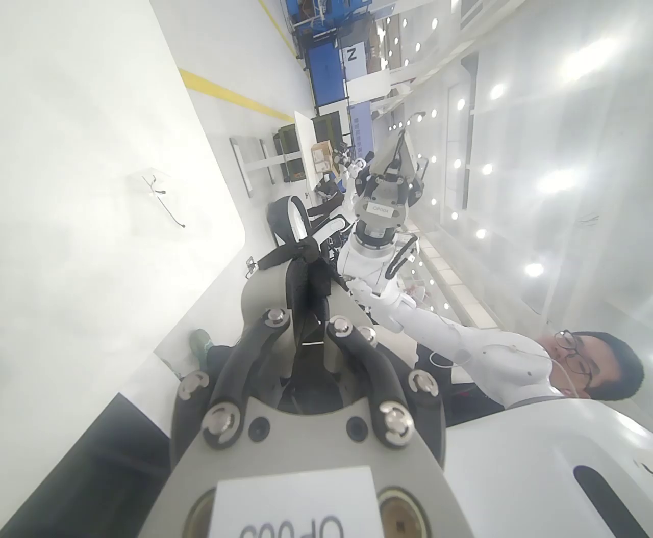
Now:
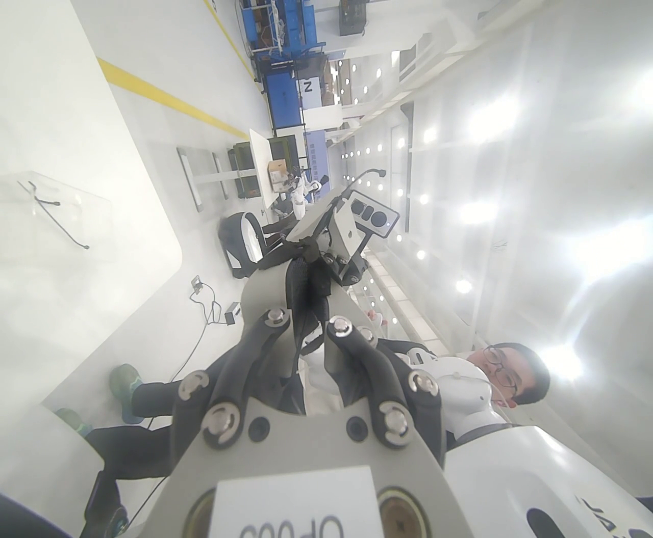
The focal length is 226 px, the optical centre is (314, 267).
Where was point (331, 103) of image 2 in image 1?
[378, 69]
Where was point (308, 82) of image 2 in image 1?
[352, 49]
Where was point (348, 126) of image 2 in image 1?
[396, 92]
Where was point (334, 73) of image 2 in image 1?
[382, 33]
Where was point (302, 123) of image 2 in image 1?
[345, 97]
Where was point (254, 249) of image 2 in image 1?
[300, 231]
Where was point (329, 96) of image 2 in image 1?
[376, 61]
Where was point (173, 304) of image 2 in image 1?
[233, 281]
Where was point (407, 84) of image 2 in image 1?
[470, 31]
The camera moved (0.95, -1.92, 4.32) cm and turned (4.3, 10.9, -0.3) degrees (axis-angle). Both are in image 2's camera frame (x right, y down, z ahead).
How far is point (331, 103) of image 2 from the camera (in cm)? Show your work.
Same point in image 1: (378, 69)
Lens distortion: small
Without the rotation = (378, 69) rotated by (-4.3, -10.9, 0.3) degrees = (332, 103)
Shift in x = 332 - 331 = 1 px, too small to triangulate
Depth ≈ 619.9 cm
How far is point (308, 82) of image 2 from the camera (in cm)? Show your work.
Same point in image 1: (352, 49)
Lens distortion: small
Without the rotation = (352, 49) rotated by (-4.3, -10.9, 0.3) degrees = (309, 82)
Shift in x = 309 - 308 = 1 px, too small to triangulate
Depth ≈ 572.1 cm
